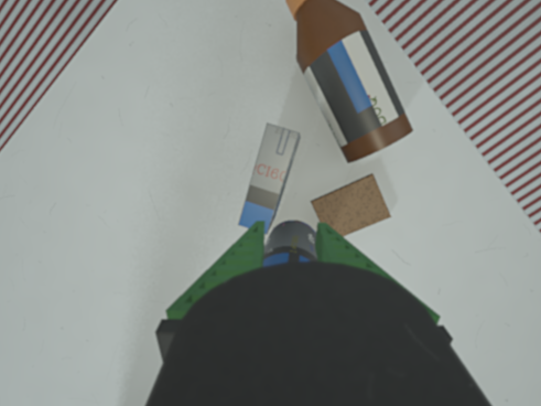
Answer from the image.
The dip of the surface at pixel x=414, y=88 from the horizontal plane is 0 degrees.
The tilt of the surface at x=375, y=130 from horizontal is 8 degrees.
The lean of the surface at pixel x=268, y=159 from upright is 90 degrees.
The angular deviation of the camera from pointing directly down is 13 degrees.
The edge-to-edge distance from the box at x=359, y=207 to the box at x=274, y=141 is 3 centimetres.
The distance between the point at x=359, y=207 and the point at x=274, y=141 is 11 centimetres.
